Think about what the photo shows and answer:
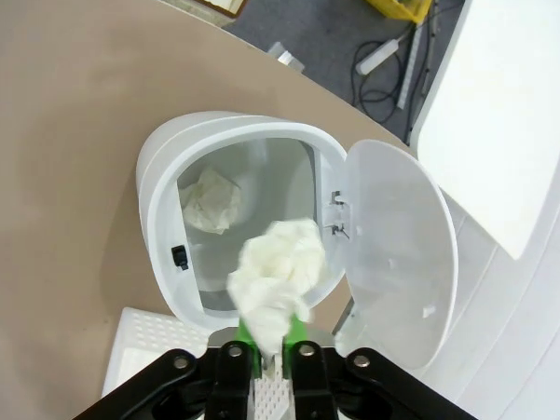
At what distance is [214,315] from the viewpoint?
0.671 feet

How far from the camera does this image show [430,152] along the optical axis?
1.421 ft

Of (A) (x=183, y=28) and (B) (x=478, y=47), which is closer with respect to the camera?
(A) (x=183, y=28)

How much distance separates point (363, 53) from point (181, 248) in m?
1.438

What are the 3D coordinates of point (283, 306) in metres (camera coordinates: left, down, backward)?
(-0.001, 0.035, -0.119)

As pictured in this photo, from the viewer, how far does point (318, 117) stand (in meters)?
0.339

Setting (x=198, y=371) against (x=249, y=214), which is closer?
(x=198, y=371)

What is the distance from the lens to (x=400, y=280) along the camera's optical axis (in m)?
0.149

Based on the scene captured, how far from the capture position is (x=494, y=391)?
0.927 metres

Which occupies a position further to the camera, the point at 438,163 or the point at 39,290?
the point at 438,163

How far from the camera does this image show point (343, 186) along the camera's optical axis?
203 mm

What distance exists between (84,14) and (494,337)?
54.76 inches

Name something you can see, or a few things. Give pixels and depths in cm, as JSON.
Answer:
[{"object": "open white bin", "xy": [158, 168], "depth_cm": 16.8}, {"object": "crumpled white paper", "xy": [275, 265], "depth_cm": 12.6}]

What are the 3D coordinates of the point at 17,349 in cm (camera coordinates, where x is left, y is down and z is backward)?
(28.2, 14.8, -26.1)

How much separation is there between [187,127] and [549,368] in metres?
1.279

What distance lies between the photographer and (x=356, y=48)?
4.366ft

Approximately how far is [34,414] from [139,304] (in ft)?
0.770

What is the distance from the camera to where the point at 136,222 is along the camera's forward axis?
289 mm
